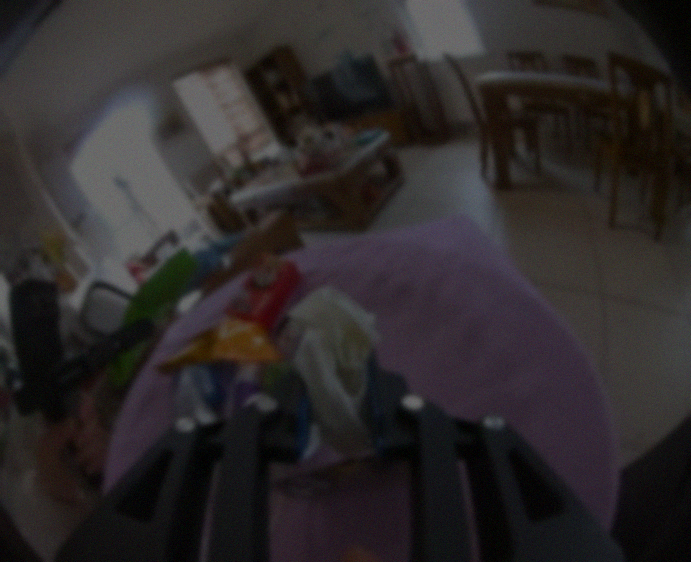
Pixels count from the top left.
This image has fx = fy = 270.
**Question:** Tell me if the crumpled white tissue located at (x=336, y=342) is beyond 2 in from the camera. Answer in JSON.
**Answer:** {"value": true}

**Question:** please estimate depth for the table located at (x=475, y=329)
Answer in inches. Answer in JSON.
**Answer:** {"value_in": 6.9}

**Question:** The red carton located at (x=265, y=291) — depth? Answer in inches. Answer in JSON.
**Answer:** {"value_in": 11.0}

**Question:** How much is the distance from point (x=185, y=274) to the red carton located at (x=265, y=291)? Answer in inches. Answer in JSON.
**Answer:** {"value_in": 3.5}

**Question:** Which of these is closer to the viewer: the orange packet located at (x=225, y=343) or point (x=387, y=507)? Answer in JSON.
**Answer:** {"value": "point (x=387, y=507)"}

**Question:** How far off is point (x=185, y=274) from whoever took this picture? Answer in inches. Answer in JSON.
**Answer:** {"value_in": 8.8}

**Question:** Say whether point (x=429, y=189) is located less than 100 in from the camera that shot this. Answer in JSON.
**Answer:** {"value": true}

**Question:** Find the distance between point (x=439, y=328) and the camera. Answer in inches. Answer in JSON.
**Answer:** {"value_in": 7.5}

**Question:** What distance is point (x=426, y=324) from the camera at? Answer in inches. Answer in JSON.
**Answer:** {"value_in": 7.8}

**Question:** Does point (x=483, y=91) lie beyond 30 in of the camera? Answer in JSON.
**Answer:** {"value": true}

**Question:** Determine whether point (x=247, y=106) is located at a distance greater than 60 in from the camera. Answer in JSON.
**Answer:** {"value": true}

